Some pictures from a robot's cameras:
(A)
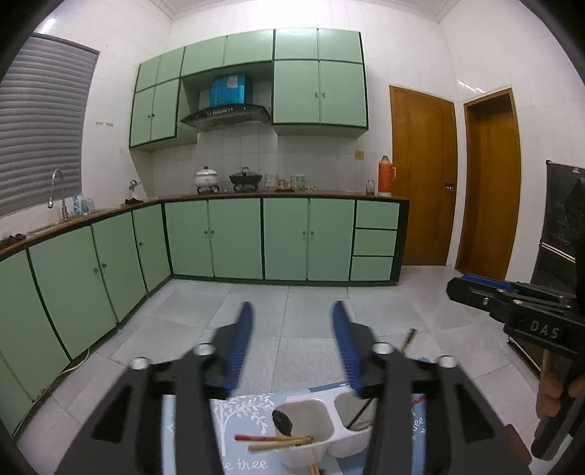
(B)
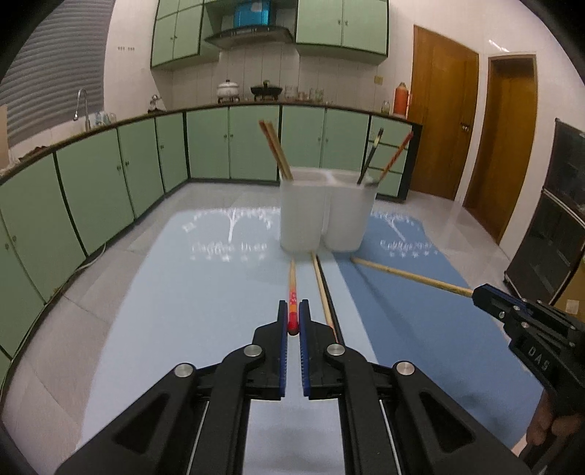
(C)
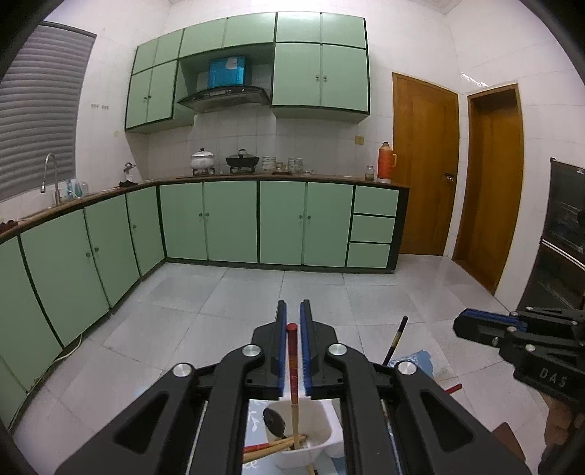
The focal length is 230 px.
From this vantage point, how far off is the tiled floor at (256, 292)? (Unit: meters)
1.56
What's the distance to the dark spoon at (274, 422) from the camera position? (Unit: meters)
0.19
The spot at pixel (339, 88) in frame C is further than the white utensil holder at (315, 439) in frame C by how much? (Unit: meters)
1.19
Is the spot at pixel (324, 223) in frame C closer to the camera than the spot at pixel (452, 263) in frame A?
yep
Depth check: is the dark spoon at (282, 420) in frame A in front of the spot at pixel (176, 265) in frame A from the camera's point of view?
yep
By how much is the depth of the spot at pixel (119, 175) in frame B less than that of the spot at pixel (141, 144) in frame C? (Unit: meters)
0.81
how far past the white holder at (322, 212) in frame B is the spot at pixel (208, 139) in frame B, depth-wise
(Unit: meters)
1.46
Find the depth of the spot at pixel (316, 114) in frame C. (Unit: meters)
1.68
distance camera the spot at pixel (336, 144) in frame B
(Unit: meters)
1.69
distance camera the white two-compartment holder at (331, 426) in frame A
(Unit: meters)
0.21
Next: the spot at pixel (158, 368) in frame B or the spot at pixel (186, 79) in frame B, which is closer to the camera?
spot at pixel (158, 368) in frame B
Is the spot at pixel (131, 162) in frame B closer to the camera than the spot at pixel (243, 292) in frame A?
yep
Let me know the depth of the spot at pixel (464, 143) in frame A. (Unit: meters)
1.79
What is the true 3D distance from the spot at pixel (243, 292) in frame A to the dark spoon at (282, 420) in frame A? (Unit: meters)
1.63
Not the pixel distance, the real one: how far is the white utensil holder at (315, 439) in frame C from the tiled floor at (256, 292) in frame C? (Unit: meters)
1.38
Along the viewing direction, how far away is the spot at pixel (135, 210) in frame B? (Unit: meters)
1.33
